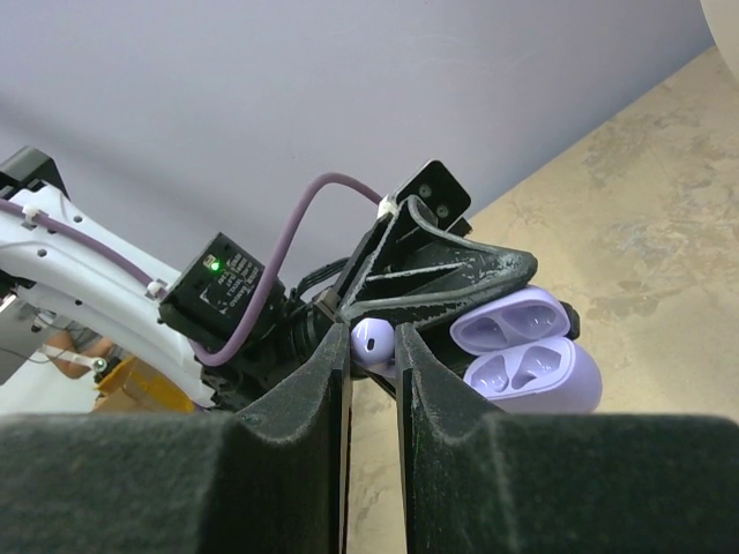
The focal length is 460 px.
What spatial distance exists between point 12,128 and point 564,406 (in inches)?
31.14

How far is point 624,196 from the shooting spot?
0.47 meters

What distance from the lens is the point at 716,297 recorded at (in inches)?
13.05

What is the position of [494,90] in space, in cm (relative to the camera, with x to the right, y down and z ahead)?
(15.5, -25.4, 59.5)

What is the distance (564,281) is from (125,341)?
40.1 cm

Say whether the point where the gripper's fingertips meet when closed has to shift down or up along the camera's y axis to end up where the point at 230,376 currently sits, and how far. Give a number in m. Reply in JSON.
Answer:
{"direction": "down", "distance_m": 0.046}

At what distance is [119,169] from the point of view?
66.0 centimetres

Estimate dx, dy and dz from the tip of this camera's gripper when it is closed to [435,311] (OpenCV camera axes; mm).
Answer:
(24, -5, 25)

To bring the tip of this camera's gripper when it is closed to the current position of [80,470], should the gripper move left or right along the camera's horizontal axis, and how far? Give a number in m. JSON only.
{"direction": "left", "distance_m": 0.020}

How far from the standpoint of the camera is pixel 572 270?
450mm

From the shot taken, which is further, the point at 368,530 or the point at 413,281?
the point at 368,530

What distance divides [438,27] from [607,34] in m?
0.21

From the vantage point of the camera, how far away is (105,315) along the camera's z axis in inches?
13.69

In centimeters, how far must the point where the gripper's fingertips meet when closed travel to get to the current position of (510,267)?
5.3

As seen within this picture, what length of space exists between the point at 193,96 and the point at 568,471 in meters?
0.68

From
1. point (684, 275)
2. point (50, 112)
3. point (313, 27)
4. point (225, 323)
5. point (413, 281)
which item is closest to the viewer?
point (413, 281)

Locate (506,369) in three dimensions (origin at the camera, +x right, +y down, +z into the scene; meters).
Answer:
(0.046, 0.031, 0.163)

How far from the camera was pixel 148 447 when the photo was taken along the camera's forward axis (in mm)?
33

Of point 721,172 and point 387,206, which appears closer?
point 387,206

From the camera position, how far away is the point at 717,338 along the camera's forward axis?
1.023ft

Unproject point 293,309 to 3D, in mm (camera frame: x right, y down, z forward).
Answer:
(-51, 16, 279)

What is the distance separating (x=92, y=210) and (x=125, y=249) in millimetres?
455

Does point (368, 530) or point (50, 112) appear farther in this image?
point (50, 112)

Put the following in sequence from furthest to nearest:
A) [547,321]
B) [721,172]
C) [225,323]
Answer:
[721,172] > [225,323] > [547,321]

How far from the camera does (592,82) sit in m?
0.59

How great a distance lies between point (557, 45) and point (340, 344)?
1.948ft

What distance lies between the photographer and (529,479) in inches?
1.23
